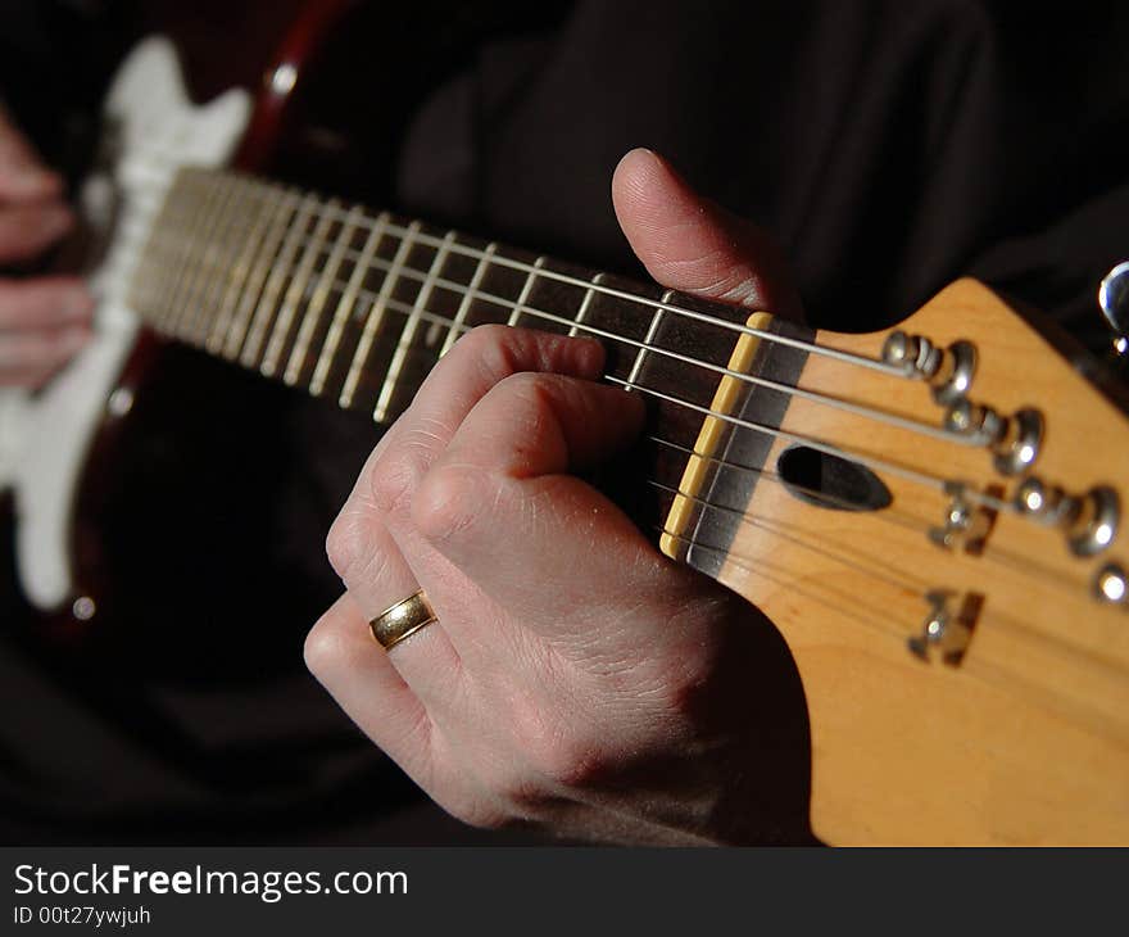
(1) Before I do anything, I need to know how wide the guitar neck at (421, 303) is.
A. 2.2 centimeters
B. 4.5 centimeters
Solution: B
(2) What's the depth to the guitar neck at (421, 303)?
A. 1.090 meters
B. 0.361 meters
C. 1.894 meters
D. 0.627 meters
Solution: B
